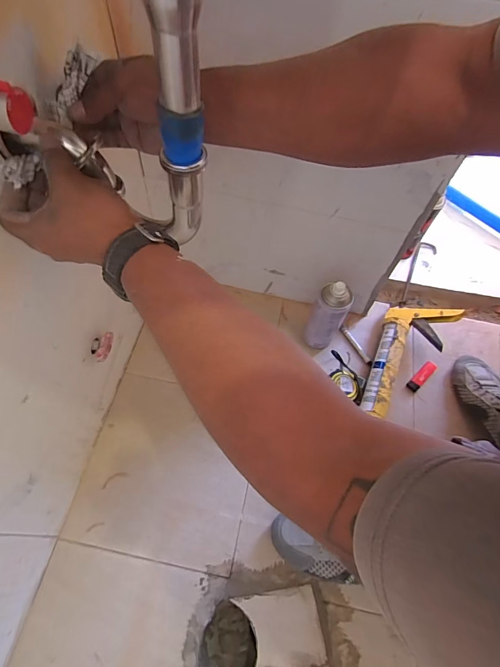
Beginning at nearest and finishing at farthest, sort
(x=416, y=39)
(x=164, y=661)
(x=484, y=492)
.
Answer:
(x=484, y=492) → (x=416, y=39) → (x=164, y=661)

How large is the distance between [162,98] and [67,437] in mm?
494

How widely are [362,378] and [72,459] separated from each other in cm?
53.4

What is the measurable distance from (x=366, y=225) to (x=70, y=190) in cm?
47.5

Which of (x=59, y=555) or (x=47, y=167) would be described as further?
(x=59, y=555)

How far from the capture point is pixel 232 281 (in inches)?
32.72

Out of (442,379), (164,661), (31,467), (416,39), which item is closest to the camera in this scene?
(416,39)

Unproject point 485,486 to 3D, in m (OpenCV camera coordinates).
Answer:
(0.109, 0.070, 0.171)

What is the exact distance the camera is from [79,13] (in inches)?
16.68

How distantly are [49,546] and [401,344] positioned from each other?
715mm

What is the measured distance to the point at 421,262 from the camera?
88.4 cm

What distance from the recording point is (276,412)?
0.747ft

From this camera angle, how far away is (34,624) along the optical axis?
54.5 centimetres

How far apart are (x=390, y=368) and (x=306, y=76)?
0.55m

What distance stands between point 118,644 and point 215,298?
57.3 cm

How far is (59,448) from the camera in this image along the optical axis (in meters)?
0.55

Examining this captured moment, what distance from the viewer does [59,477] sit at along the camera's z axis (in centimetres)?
56.0

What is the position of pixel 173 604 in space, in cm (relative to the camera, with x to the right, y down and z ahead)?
(-11.7, 41.5, 56.7)

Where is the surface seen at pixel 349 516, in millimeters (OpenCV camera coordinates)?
(53, 97, 195)

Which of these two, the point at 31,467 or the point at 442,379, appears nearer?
the point at 31,467

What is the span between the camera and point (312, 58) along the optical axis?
1.051 ft

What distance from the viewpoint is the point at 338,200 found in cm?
59.3
